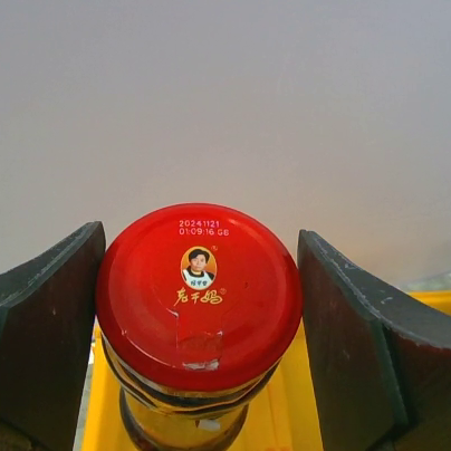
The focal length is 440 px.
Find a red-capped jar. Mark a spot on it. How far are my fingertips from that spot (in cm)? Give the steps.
Where the fingertips would meet: pixel (205, 238), depth ≈ 14.9 cm
Red-capped jar: pixel (198, 297), depth ≈ 12.0 cm
Ahead = object depth - fingertip depth = 12.0 - 14.9 = -2.9 cm
Right of the fingertips ≈ -0.1 cm
Down from the fingertips ≈ 1.3 cm
Straight-line distance = √(ahead² + right² + down²) = √((-2.9)² + (-0.1)² + 1.3²) = 3.2 cm
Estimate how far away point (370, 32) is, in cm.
26.2
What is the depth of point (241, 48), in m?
0.25
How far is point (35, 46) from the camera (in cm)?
21.5
